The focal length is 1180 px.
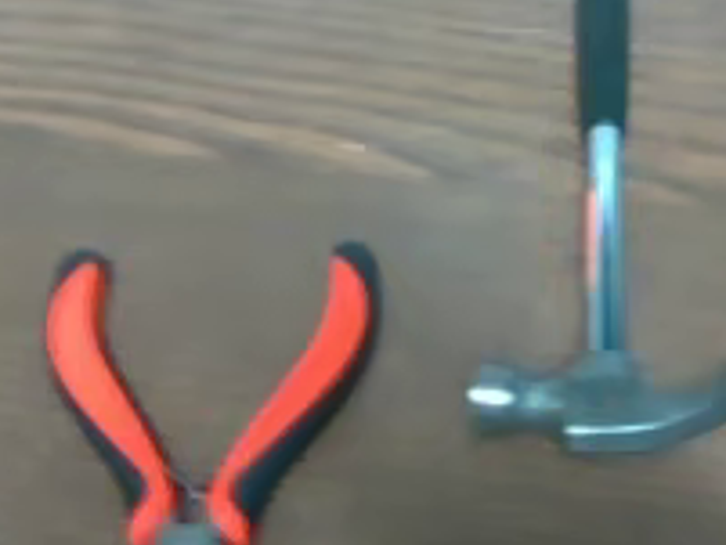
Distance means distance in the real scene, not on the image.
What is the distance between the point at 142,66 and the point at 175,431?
133 mm

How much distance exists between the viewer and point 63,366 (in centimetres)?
27.9

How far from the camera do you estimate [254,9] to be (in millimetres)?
380

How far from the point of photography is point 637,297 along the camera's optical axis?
11.75 inches

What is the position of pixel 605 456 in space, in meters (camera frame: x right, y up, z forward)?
(0.056, -0.042, 0.269)

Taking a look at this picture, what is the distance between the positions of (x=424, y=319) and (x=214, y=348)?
5.1 cm

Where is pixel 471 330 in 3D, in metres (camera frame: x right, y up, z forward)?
(0.028, -0.014, 0.294)

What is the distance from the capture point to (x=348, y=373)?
280 millimetres

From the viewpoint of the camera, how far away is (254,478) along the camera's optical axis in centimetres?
26.2

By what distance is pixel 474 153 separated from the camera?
334 millimetres

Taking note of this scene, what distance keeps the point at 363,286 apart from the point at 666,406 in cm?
7.8

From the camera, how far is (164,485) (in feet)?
0.847

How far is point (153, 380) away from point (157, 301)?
2.4 centimetres

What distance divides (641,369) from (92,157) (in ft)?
0.537

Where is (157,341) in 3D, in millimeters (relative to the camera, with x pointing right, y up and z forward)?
(-49, -16, 296)

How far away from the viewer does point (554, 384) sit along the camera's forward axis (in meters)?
0.270

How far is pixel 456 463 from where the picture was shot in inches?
10.63

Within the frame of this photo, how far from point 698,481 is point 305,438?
0.089 m
